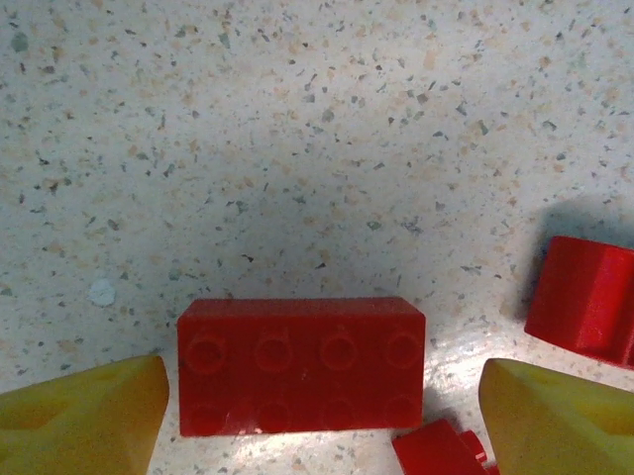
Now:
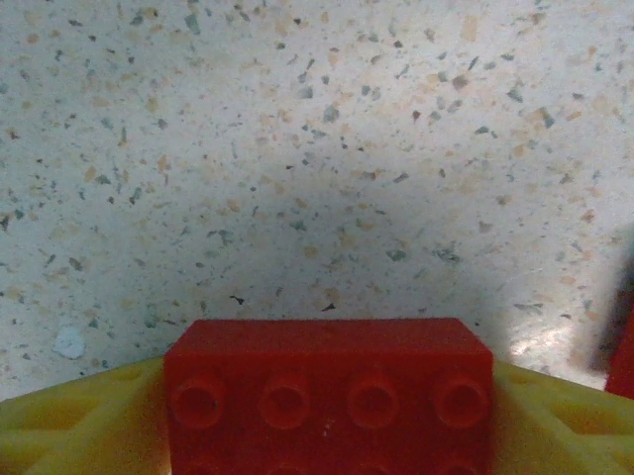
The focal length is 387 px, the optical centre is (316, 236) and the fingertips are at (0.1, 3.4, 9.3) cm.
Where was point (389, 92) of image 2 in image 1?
[371, 102]
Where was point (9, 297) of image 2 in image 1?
[51, 251]
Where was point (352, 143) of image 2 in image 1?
[342, 138]
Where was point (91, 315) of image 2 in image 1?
[123, 268]
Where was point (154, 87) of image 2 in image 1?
[190, 85]
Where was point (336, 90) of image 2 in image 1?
[332, 98]
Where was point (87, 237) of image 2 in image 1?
[125, 202]
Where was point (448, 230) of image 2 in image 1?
[412, 207]
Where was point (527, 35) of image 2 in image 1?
[469, 68]
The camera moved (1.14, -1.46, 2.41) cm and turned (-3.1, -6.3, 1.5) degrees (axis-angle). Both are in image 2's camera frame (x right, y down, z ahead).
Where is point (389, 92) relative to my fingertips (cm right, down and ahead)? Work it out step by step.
Match in image 1: (371, 102)
Lens distortion: small
Without the rotation = (371, 102) rotated by (3.1, 6.3, -1.5) degrees = (413, 73)
Disparity in x = 413 - 389 = 24 px
Pixels from centre = 413 - 316 = 97 px
Depth = (focal length · move right - pixels from centre · move ahead) / disparity = (387 · 1.14 - 97 · 2.41) / 24 = (441.18 - 233.77) / 24 = 207.41 / 24 = 8.6 cm
Right of the camera = (x - centre x) · depth / focal length = (389 - 316) · 8.6 / 387 = 1.6 cm
Down from the camera = (y - centre y) · depth / focal length = (92 - 236) · 8.6 / 387 = -3.2 cm
Offset = (right, down, depth) - fingertips = (1.6, -3.2, 8.6) - (0.1, 3.4, 9.3) = (1.5, -6.6, -0.7) cm
Between the fingers? no
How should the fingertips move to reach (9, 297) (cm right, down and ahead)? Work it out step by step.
Match in image 1: (51, 251)
Lens distortion: small
Without the rotation = (51, 251) rotated by (3.1, 6.3, -1.5) degrees = (110, 236)
Disparity in x = 110 - 9 = 101 px
Pixels from centre = 110 - 316 = -206 px
Depth = (focal length · move right - pixels from centre · move ahead) / disparity = (387 · 1.14 - (-206) · 2.41) / 101 = (441.18 - (-496.46)) / 101 = 937.64 / 101 = 9.3 cm
Right of the camera = (x - centre x) · depth / focal length = (9 - 316) · 9.3 / 387 = -7.4 cm
Down from the camera = (y - centre y) · depth / focal length = (297 - 236) · 9.3 / 387 = 1.5 cm
Offset = (right, down, depth) - fingertips = (-7.4, 1.5, 9.3) - (0.1, 3.4, 9.3) = (-7.5, -1.9, 0.0) cm
Between the fingers? no
